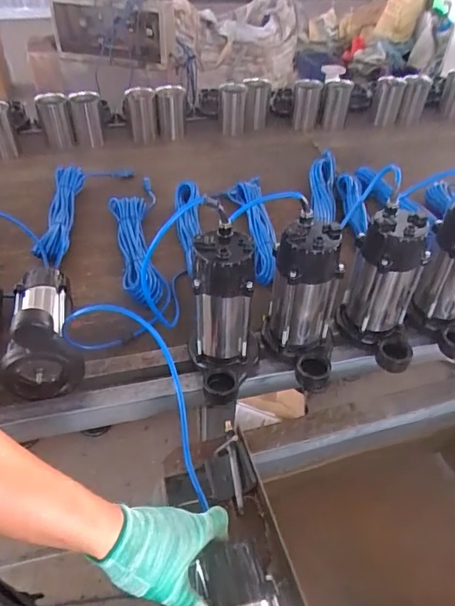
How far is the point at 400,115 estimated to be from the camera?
1478mm

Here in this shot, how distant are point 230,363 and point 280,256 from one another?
197 millimetres

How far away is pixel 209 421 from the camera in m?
0.803

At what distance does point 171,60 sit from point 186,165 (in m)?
1.287

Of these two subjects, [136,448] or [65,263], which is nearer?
[65,263]

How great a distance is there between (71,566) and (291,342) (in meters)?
0.951

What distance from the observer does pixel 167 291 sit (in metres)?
0.898

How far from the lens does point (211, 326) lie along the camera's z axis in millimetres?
704

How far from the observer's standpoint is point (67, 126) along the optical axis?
4.261ft

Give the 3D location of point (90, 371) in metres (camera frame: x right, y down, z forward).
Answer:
(-0.234, 0.117, 0.768)

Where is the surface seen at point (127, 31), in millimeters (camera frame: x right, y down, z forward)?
(-478, -1299, 2187)

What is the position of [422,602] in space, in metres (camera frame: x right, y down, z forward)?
(0.297, 0.457, 0.685)

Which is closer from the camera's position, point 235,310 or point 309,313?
point 235,310

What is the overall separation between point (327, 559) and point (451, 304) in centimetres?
47.9

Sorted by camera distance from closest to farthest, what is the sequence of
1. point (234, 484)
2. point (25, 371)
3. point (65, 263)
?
point (234, 484)
point (25, 371)
point (65, 263)

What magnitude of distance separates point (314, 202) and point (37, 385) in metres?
0.764

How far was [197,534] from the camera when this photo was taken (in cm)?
45.3

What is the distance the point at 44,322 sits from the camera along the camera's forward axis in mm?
634

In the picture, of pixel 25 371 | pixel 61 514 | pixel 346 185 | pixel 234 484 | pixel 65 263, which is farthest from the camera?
pixel 346 185

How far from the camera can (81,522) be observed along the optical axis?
1.303 feet

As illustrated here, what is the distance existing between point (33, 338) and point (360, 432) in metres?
0.517

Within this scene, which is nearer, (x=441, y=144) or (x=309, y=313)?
(x=309, y=313)

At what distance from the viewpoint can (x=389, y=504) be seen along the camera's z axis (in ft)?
2.484
